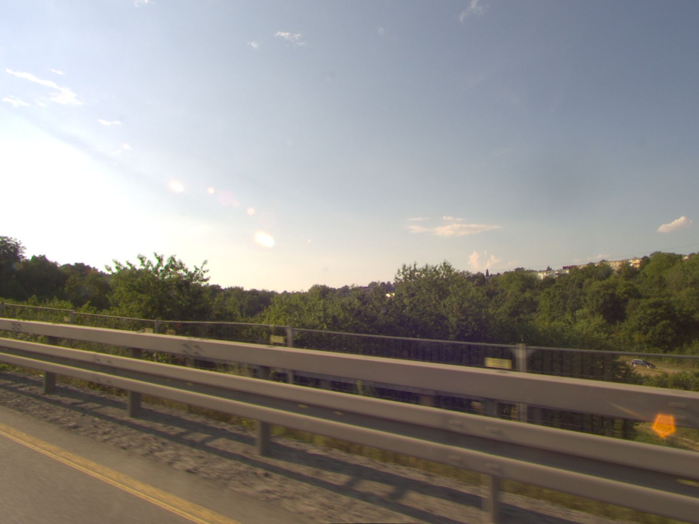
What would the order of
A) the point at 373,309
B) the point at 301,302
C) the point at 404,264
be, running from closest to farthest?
1. the point at 373,309
2. the point at 301,302
3. the point at 404,264

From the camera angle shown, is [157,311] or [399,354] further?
[399,354]

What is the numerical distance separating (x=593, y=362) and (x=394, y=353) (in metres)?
17.0

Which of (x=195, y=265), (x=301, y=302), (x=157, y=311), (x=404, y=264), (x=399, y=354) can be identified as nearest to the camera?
(x=157, y=311)

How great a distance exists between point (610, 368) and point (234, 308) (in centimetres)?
2605

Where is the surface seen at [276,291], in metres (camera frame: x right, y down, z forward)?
(-4.95, 1.96, 29.61)

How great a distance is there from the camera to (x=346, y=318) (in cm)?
2567

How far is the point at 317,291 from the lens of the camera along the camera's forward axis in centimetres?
3130

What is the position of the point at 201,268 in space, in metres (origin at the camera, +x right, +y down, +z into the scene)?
(-7.75, 0.33, 22.91)

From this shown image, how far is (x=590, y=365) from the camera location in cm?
2945

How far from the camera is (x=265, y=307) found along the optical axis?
2940cm

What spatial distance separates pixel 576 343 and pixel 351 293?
17912mm

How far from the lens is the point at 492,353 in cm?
2634

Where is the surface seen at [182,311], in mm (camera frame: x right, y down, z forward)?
(-7422, 2119, 19498)

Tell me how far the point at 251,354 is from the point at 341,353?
436cm

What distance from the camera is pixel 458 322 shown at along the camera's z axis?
27410 millimetres

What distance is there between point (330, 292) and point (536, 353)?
14.9m

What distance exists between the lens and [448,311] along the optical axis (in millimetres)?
29041

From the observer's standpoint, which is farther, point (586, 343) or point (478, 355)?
point (586, 343)

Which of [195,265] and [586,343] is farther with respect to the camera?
[586,343]

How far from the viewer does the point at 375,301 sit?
26309mm

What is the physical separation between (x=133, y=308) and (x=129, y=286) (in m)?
2.14

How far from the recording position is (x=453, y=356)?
25510 millimetres
